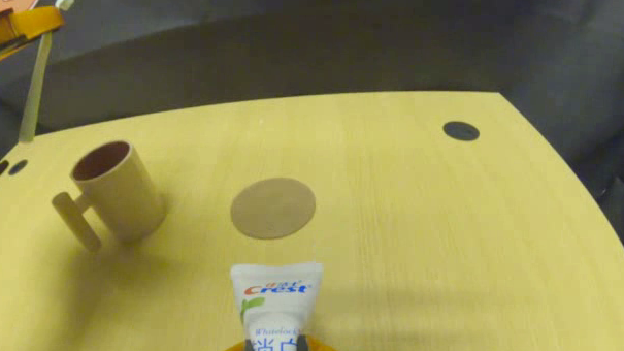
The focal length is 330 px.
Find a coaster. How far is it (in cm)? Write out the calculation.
Location: (275, 202)
Opposite edges: (231, 208), (315, 208)
Span in pixels = 315 - 231 = 84 px
True span: about 9.1 cm
Depth = focal length * true span / span in pixels = 330 * 9.1 / 84 = 35.8 cm
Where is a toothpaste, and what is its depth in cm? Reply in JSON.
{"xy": [275, 290], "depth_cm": 16.0}
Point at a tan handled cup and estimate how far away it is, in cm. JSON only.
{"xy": [110, 174], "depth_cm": 28.6}
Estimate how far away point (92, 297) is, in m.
0.29
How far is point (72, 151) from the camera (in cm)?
53.6
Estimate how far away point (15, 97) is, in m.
0.56
